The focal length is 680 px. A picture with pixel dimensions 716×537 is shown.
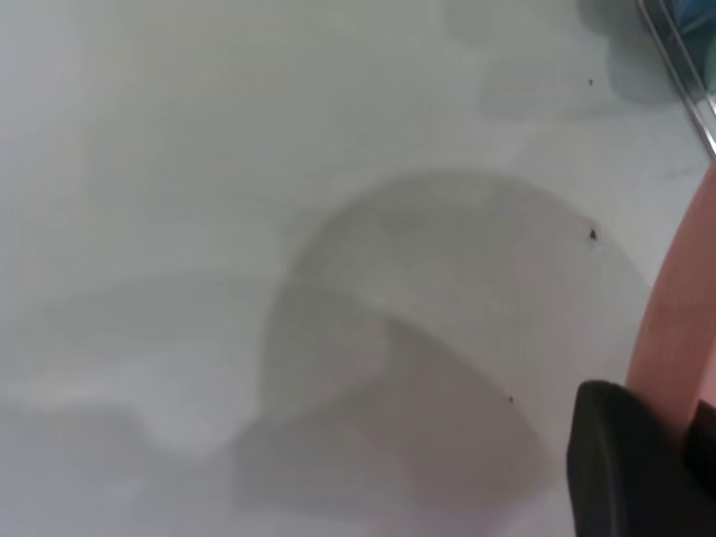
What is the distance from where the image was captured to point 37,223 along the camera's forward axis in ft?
0.609

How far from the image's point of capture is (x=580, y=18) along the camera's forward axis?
0.329 meters

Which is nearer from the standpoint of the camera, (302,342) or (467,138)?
(302,342)

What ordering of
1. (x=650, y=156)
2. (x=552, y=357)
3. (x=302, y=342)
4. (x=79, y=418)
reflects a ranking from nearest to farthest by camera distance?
(x=79, y=418) < (x=302, y=342) < (x=552, y=357) < (x=650, y=156)

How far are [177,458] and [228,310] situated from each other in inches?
1.76

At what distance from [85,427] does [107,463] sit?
1.1 cm

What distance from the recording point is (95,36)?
0.206 metres

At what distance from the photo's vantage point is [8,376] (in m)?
0.175

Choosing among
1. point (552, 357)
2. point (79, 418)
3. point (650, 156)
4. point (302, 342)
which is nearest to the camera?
point (79, 418)

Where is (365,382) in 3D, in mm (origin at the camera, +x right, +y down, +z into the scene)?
(0, 35, 226)

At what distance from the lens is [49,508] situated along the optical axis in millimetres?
173

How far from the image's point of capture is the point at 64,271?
18.6 centimetres

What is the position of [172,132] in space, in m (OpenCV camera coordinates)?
(-0.059, -0.044, 0.210)

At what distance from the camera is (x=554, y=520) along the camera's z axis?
0.828 feet

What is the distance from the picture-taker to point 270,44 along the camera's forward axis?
0.774 ft

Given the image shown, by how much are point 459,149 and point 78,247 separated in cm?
14.7

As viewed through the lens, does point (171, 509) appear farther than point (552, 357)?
No

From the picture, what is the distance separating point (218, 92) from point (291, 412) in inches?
4.09

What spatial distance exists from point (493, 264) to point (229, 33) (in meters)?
0.127

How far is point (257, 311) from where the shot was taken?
0.212m

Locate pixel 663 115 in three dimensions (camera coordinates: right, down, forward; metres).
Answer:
(0.149, -0.080, 0.345)
